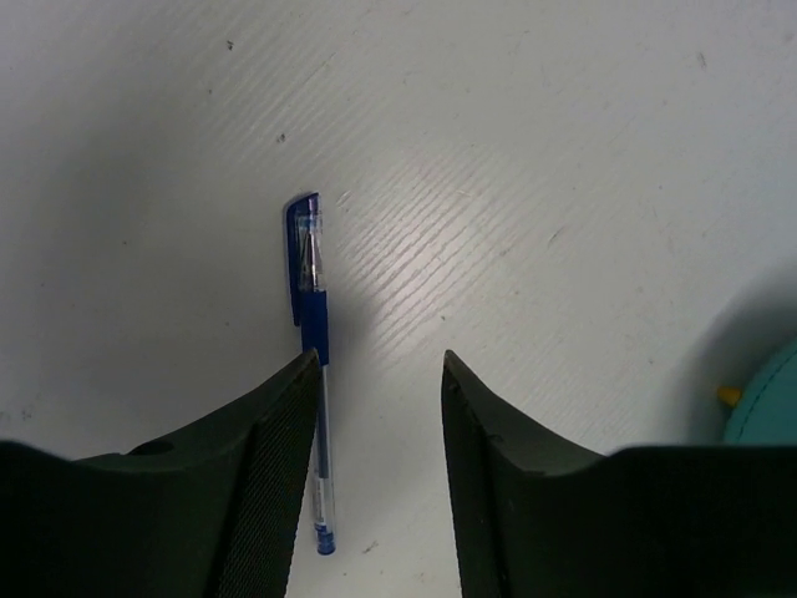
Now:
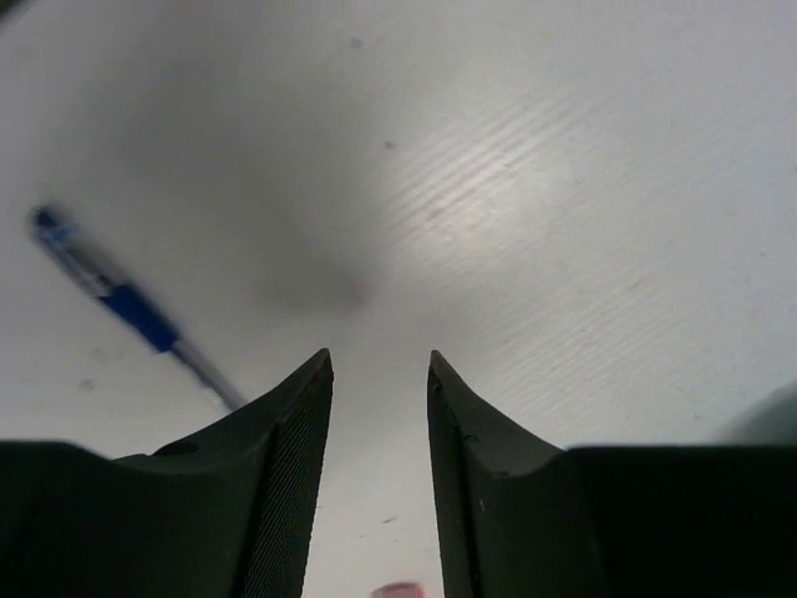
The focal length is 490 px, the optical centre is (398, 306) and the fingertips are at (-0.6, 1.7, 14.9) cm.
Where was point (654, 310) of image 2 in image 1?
[579, 258]
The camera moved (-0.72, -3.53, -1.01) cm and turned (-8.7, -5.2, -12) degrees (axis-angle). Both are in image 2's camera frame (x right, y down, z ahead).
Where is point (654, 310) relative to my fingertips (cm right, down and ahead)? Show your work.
Same point in image 1: (579, 258)
Lens distortion: small
Without the rotation = (579, 258) rotated by (8.7, 5.2, 12) degrees = (650, 225)
Parallax in y = 225 - 310 = -85 px
Pixels from centre = 225 - 306 = -81 px
Depth = (focal length * move down - pixels from centre * move ahead) / parallax = (490 * (-3.53) - (-81) * (-1.01)) / (-85) = (-1729.7 - 81.81) / (-85) = -1811.51 / (-85) = 21.3 cm
Right of the camera = (x - centre x) * depth / focal length = (654 - 398) * 21.3 / 490 = 11.1 cm
Down from the camera = (y - centre y) * depth / focal length = (310 - 306) * 21.3 / 490 = 0.2 cm
Offset = (right, down, depth) - fingertips = (11.1, 0.2, 21.3) - (-0.6, 1.7, 14.9) = (11.7, -1.5, 6.4) cm
Between the fingers? no
